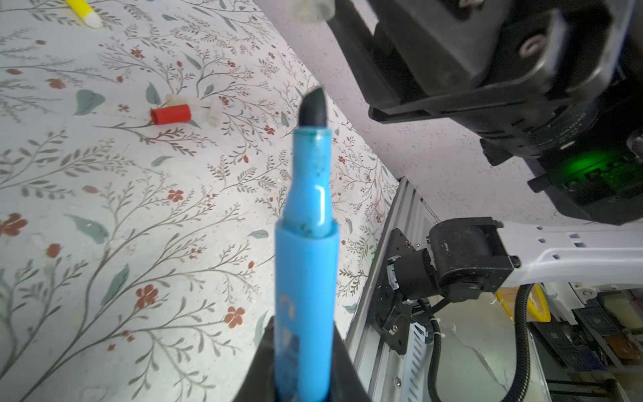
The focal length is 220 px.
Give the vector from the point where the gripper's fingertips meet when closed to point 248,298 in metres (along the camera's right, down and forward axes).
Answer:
(-0.053, 0.042, 0.129)

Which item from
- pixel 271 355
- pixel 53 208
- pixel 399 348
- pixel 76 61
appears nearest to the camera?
pixel 271 355

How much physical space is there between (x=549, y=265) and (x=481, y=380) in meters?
0.282

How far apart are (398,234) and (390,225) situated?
23 mm

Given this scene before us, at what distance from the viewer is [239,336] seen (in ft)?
0.670

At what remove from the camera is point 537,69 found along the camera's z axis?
0.235 feet

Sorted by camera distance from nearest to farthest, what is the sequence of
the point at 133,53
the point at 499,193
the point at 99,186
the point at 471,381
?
the point at 99,186, the point at 133,53, the point at 471,381, the point at 499,193

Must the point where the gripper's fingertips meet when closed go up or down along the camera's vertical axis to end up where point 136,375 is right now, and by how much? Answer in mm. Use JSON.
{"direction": "down", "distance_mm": 64}

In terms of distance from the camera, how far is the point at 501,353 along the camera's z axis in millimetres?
481

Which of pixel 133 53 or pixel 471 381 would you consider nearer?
pixel 133 53

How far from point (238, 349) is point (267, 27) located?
58.1 cm

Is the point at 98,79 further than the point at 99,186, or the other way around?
the point at 98,79

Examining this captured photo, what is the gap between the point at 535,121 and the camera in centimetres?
12.3

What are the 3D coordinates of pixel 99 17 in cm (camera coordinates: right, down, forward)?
(-23.8, -19.9, 26.4)

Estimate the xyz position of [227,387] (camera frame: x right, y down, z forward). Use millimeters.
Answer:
(-60, 143, 183)

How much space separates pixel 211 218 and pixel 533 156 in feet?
0.905

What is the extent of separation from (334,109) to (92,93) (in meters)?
0.426

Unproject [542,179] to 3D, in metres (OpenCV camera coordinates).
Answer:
(0.180, -0.013, 0.169)

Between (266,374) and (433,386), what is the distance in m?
0.347

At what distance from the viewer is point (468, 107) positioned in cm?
9.8

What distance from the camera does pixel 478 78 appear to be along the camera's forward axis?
0.264 ft

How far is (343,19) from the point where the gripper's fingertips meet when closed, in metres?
0.122

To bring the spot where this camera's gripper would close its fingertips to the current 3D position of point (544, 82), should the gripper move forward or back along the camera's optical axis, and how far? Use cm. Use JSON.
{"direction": "back", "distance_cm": 2.0}

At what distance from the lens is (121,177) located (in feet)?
0.670

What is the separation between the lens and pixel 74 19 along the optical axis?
24.4cm

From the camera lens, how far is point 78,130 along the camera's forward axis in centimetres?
20.0

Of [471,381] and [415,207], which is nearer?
[471,381]
